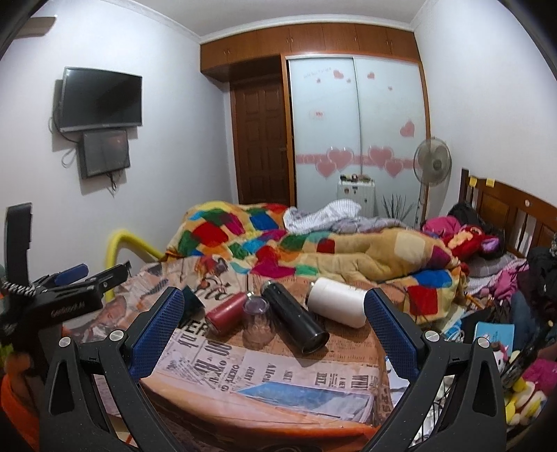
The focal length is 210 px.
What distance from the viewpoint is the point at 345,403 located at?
0.844 feet

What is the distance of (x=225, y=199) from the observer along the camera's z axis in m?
3.020

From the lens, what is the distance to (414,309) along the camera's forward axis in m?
0.538

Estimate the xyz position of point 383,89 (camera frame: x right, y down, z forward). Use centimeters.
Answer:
(117.0, -147.4, 166.4)

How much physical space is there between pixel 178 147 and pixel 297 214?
1.475 metres

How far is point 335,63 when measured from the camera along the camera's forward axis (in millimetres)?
1701

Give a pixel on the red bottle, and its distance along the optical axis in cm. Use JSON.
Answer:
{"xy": [226, 313], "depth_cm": 43.2}

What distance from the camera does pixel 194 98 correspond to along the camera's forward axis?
80.26 inches

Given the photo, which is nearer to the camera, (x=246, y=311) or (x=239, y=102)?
(x=246, y=311)

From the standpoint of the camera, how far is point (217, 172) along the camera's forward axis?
2.760 meters

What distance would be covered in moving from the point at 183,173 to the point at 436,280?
7.340 feet

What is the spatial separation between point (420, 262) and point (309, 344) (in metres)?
0.574

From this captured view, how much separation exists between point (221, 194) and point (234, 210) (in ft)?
5.902

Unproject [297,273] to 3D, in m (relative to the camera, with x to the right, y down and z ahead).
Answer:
(0.098, 0.165, 0.798)

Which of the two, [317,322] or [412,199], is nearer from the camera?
[317,322]

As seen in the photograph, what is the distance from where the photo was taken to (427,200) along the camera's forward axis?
1911 millimetres

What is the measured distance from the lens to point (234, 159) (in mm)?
3039

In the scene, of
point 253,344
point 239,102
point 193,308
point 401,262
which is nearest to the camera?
point 253,344
